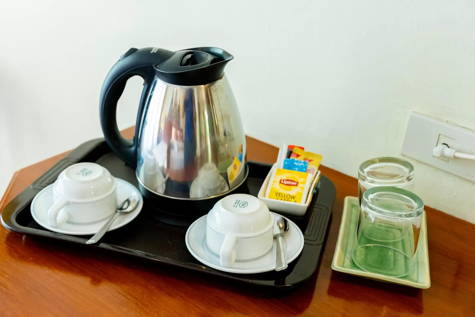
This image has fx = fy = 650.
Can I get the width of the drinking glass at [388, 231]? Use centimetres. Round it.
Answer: Looks like 7 centimetres.
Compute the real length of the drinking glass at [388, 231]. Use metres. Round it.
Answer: Around 0.11 metres long.
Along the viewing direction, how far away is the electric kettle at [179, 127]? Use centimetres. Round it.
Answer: It's roughly 84 centimetres from the lens.
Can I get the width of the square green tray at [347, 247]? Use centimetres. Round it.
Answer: That'd be about 13 centimetres.
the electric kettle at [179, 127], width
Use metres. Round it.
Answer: Probably around 0.23 metres.
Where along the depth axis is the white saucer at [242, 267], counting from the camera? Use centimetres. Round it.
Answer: Approximately 78 centimetres.
